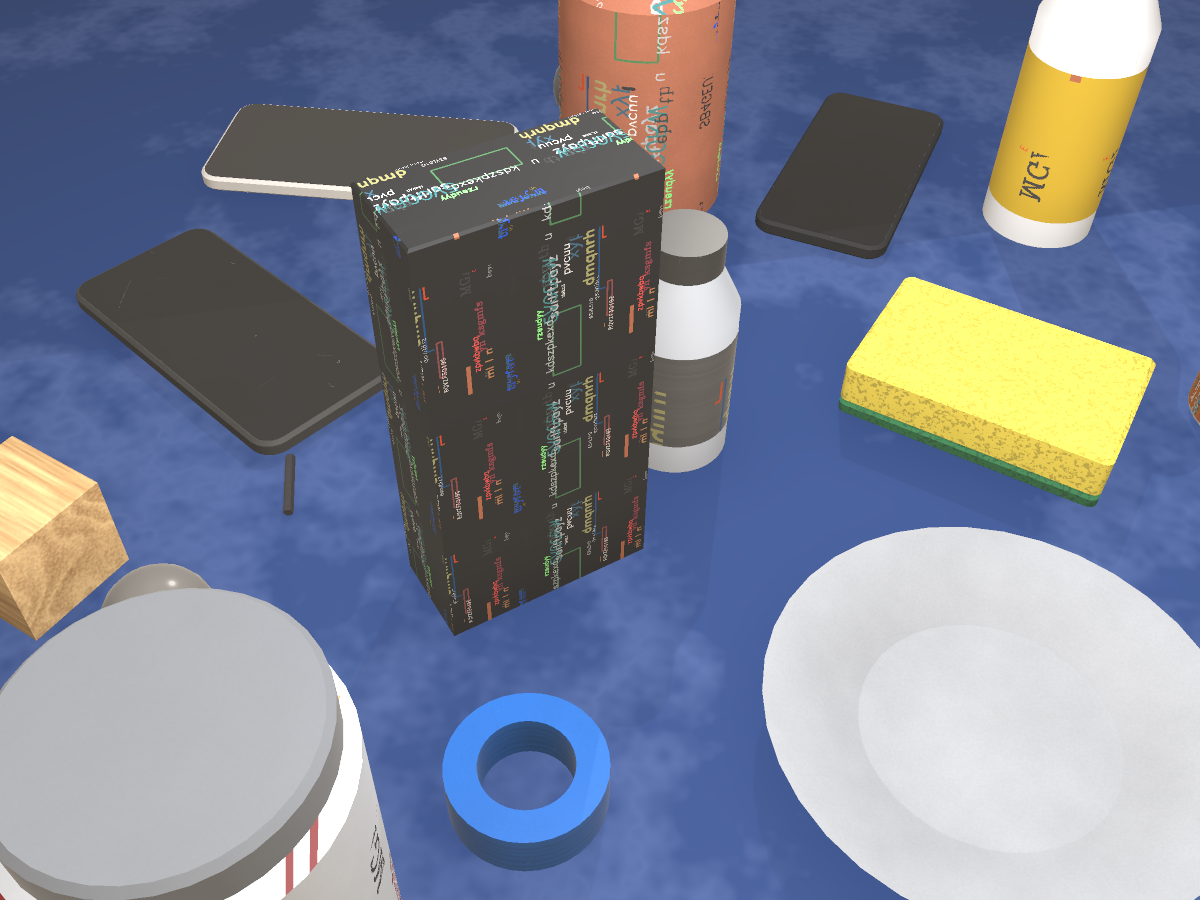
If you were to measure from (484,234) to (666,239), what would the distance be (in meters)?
0.126

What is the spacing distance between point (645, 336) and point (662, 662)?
0.122 meters

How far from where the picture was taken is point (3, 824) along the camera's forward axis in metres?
0.250

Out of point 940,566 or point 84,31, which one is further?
point 84,31

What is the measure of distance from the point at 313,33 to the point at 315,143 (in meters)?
0.143

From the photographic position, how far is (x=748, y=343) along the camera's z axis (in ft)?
1.865

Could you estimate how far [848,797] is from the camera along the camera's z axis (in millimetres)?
394

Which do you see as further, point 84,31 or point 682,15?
point 84,31

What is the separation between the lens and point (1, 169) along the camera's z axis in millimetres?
661

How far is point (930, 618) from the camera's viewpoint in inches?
17.83

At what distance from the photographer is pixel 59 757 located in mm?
261

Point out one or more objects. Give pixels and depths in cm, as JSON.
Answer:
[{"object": "bottle", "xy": [692, 343], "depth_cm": 46.1}]

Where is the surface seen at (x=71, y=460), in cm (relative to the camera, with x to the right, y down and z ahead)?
(-22.0, 0.4, 51.1)

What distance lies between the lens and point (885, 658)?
44.2 cm

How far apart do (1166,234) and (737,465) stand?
0.941 feet

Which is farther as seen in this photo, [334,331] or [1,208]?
[1,208]

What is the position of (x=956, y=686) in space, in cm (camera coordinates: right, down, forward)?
(12.6, 8.3, 43.4)

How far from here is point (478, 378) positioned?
0.372 m
